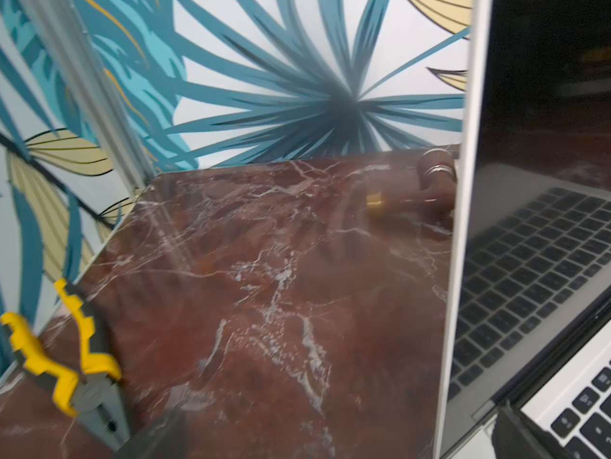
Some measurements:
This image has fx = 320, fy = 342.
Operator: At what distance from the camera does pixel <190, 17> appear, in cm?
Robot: 38.5 centimetres
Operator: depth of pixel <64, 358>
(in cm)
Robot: 25.8 centimetres
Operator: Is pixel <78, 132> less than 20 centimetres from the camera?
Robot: No
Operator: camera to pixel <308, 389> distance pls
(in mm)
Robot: 205 millimetres
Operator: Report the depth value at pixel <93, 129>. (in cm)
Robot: 44.2 centimetres
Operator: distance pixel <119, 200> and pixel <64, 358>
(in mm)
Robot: 274 millimetres
